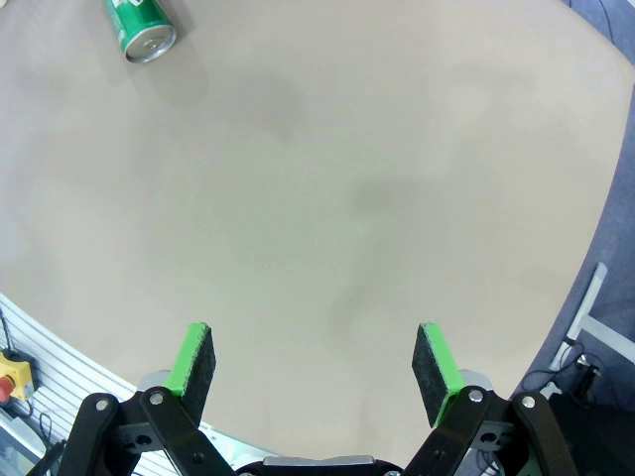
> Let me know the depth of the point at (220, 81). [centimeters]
30.7
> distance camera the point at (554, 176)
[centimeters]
31.4
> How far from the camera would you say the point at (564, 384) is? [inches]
48.4
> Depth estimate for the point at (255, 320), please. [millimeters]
343
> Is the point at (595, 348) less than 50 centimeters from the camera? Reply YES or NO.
NO
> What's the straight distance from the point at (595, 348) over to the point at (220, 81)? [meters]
1.661
